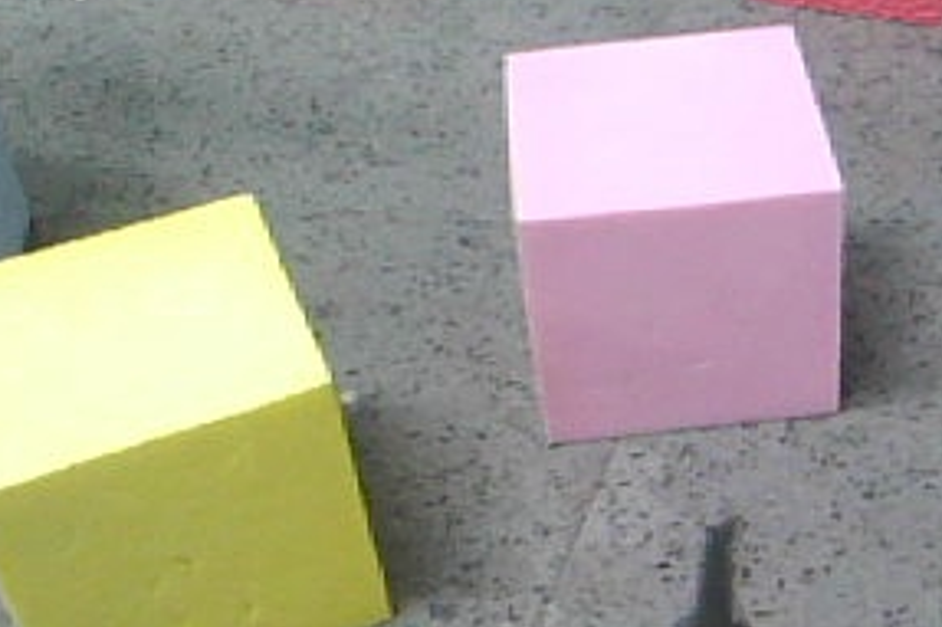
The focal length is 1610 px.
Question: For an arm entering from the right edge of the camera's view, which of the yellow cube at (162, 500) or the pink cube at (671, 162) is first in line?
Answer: the pink cube

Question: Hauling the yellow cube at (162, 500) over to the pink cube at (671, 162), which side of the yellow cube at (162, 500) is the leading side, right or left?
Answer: right

